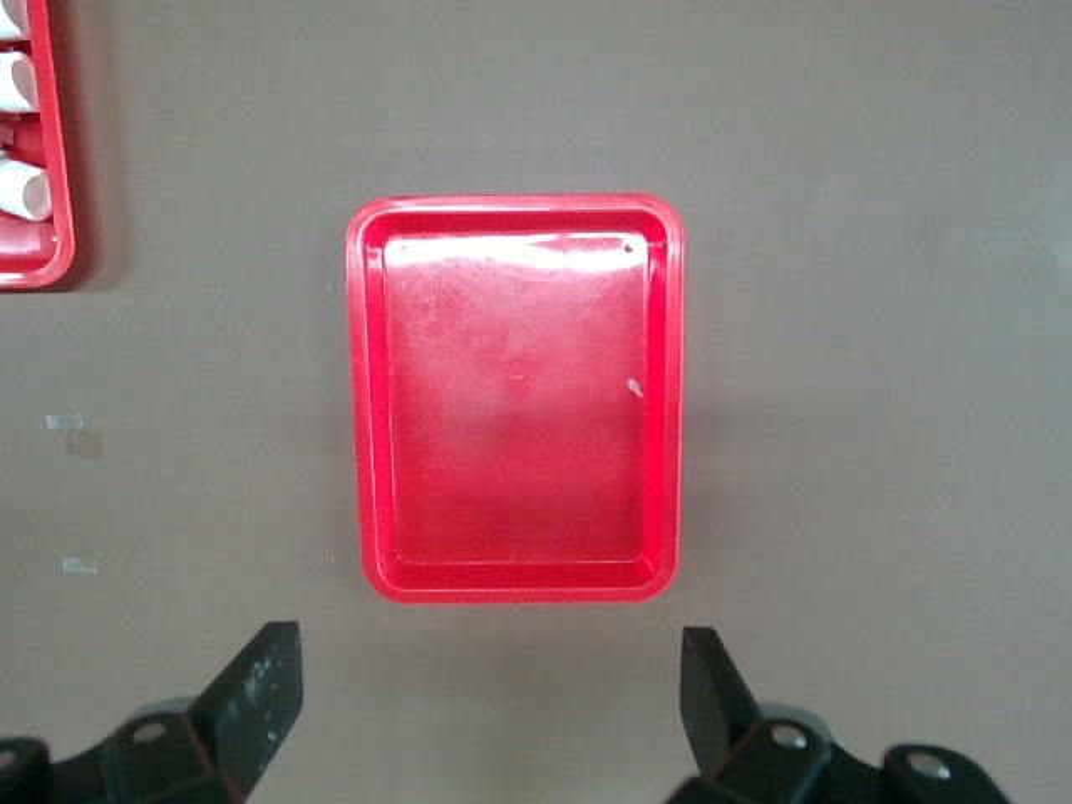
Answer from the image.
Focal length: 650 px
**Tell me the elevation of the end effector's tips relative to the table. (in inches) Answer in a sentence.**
The fingertips are 15.5 inches off the table.

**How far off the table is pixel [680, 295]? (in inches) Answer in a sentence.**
Pixel [680, 295] is 0.9 inches above the table.

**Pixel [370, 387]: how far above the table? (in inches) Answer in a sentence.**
Measured up from the table, pixel [370, 387] is at 1.0 inches.

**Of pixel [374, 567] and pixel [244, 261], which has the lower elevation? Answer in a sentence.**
Of pixel [374, 567] and pixel [244, 261], pixel [244, 261] is lower.

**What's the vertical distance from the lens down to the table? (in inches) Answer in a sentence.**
The lens's height over the table is 21.6 inches.

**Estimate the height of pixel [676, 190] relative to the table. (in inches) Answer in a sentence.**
Relative to the table, the height of pixel [676, 190] is 0.0 inches.

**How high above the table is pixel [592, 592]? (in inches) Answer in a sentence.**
Pixel [592, 592] is 1.2 inches above the table.

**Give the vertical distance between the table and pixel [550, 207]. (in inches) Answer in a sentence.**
Measured up from the table, pixel [550, 207] is at 1.1 inches.

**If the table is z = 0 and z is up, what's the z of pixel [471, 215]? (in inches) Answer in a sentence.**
Measured up from the table, pixel [471, 215] is at 0.8 inches.

